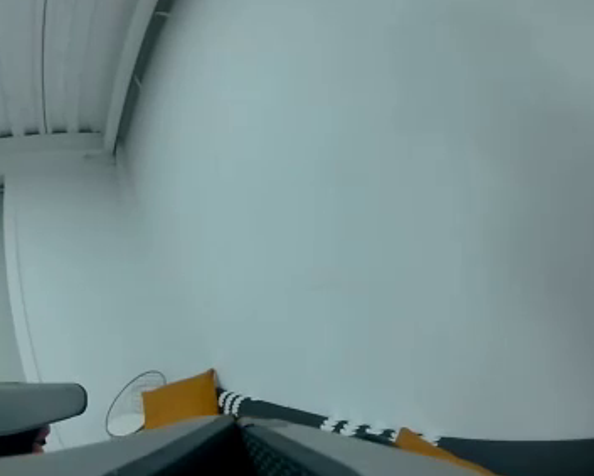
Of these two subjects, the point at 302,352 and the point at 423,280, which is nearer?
the point at 423,280

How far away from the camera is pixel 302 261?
2.274 feet

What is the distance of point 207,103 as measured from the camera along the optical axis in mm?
977

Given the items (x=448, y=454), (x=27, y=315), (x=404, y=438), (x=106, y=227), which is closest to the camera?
(x=448, y=454)

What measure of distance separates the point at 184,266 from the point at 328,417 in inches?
37.22

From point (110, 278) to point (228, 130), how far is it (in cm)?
150.3

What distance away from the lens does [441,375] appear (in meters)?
0.447

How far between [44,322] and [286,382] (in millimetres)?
1747

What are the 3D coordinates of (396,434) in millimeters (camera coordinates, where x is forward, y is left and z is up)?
(462, -247, -418)

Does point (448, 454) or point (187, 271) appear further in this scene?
point (187, 271)

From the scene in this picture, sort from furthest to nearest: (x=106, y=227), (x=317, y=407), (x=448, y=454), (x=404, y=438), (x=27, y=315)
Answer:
(x=106, y=227), (x=27, y=315), (x=317, y=407), (x=404, y=438), (x=448, y=454)

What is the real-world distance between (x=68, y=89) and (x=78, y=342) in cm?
191.6

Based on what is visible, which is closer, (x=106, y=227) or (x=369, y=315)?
(x=369, y=315)

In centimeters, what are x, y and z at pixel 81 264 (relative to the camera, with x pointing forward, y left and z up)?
(145.5, 158.3, -13.6)

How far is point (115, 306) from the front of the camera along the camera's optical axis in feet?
4.976

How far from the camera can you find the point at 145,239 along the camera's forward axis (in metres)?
1.567

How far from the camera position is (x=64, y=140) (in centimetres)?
162.7

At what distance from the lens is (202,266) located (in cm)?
105.2

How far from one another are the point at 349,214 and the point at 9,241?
222.8 centimetres

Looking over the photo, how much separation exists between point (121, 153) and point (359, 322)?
7.571 feet

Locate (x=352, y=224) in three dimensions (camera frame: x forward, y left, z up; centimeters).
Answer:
(59.4, -12.6, 3.2)

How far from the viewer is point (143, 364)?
149.7cm

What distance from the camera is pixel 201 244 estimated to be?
1.056m
